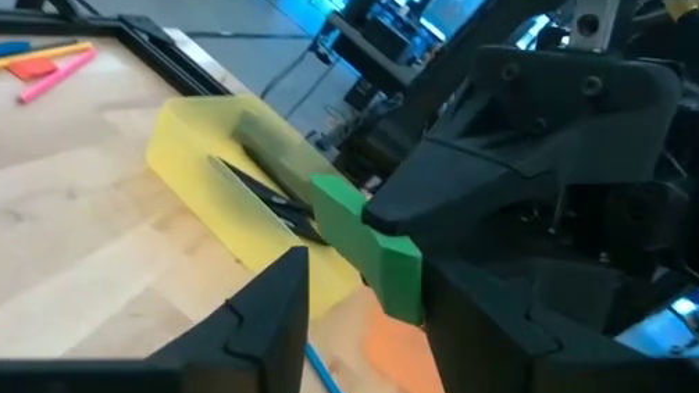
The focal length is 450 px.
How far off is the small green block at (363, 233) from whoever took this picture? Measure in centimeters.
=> 10.8 centimeters
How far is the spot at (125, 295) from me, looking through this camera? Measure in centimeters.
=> 31.6 centimeters
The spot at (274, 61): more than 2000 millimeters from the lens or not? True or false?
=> true
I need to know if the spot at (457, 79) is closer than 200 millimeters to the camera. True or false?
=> false
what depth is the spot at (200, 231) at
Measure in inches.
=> 16.5 inches
